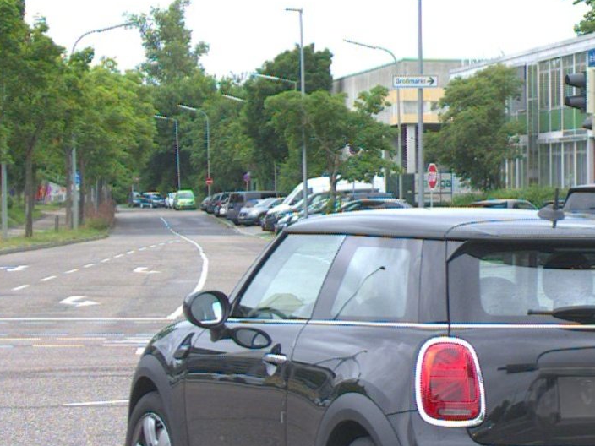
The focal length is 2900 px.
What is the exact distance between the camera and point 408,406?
10160 mm

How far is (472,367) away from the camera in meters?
9.97

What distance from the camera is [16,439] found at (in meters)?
16.8

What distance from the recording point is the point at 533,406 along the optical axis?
9.97m

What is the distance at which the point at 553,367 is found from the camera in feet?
32.7

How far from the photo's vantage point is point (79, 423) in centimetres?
1791
